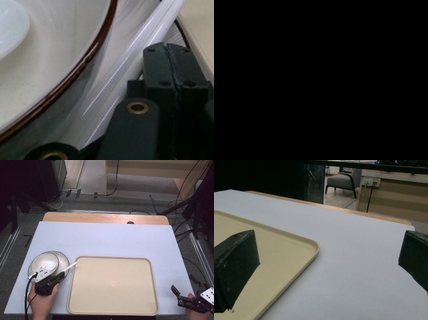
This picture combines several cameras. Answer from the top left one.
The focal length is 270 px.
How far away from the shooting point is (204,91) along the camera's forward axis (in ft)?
0.248

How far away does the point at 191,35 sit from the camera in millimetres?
149

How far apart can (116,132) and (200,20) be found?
12.2 centimetres

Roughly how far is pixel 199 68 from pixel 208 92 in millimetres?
11

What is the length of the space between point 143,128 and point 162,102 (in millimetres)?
15

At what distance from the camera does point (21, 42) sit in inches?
5.54

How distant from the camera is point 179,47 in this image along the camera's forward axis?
10.1cm

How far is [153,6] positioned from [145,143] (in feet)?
0.253

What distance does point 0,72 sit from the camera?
0.436ft

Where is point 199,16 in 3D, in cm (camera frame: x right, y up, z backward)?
(5.8, 4.0, -16.2)

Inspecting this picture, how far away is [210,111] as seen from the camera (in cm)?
7.0

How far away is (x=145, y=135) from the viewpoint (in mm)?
63

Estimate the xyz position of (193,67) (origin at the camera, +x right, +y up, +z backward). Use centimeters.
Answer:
(2.9, 0.4, -8.6)

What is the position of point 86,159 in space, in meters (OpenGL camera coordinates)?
(-0.004, -0.018, -0.064)

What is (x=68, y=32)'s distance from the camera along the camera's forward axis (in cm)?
13.9

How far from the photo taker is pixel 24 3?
150 mm
